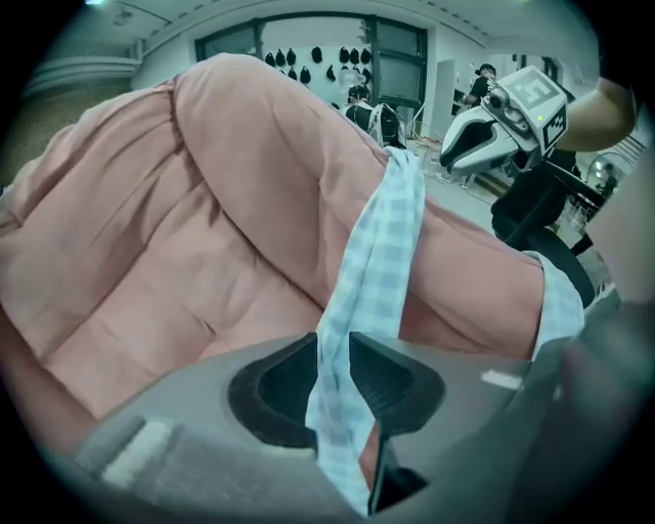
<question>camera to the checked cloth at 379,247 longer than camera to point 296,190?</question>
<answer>No</answer>
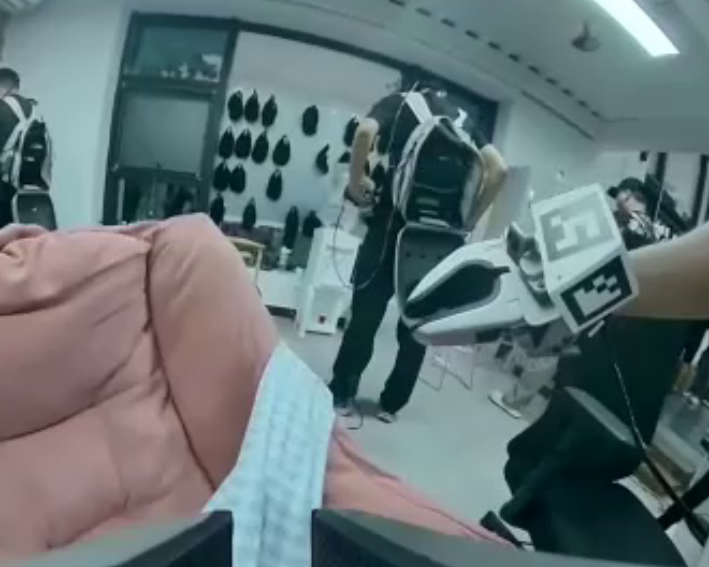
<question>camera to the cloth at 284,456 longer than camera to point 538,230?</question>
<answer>Yes</answer>
